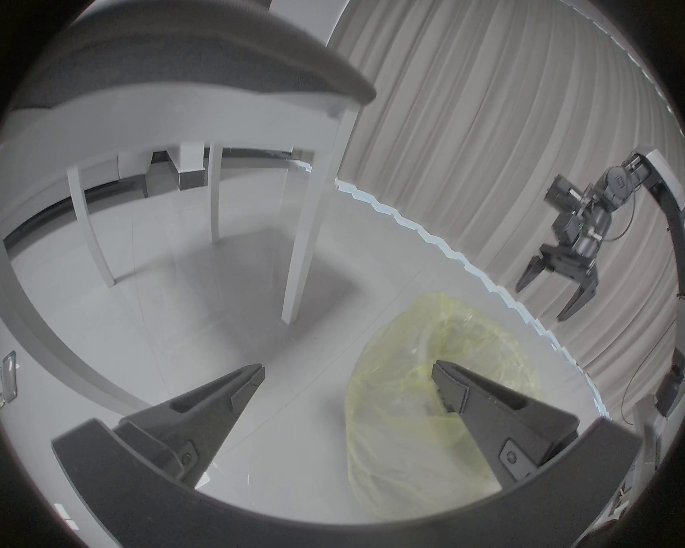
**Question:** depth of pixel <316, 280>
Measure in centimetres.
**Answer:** 55.2 centimetres or so.

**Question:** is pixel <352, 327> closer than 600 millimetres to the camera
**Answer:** yes

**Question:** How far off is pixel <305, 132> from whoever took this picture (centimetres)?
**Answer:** Close to 15.0 centimetres.

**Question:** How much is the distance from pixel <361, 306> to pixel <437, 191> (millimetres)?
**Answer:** They're about 1110 millimetres apart.

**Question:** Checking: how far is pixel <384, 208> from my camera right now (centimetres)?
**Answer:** 139.8 centimetres or so.

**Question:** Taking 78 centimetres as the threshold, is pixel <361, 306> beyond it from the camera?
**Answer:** no

